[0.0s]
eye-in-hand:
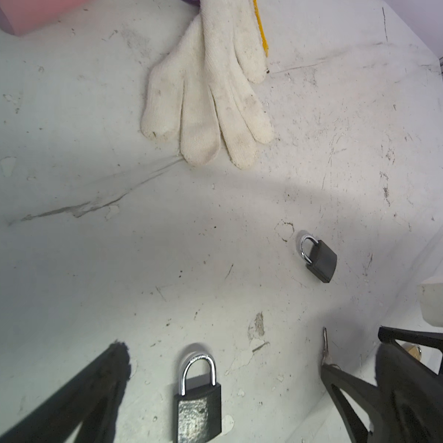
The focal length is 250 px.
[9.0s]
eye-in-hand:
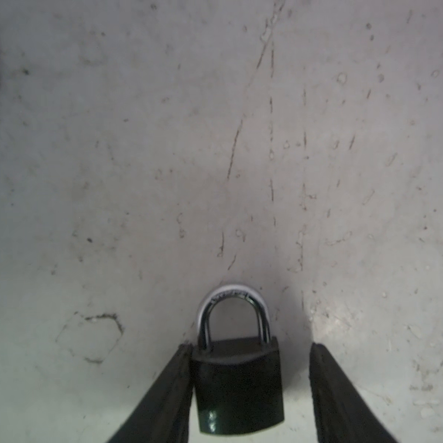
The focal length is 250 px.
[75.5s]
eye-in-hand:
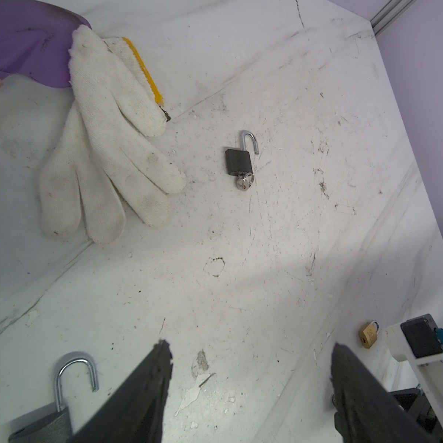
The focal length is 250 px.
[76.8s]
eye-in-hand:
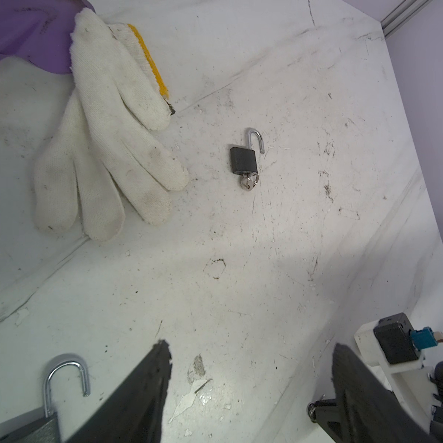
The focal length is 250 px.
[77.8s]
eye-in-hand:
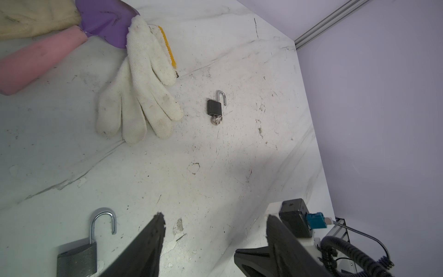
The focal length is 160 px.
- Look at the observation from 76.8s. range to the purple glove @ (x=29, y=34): 7.4 inches
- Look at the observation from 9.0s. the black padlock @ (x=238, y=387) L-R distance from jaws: 0.2 inches left
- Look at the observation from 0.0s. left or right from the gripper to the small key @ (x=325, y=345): right
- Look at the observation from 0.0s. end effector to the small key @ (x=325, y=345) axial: 4.3 inches
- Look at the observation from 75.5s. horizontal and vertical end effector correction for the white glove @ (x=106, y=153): 5.0 inches left, 1.5 inches up
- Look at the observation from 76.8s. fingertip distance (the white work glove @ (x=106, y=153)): 7.6 inches
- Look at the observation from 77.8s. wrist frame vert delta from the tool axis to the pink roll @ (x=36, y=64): 3.0 inches up
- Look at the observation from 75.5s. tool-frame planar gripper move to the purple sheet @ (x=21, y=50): 7.1 inches left, 4.3 inches up
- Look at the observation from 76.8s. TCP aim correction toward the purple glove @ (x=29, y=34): 6.6 inches left, 4.7 inches up
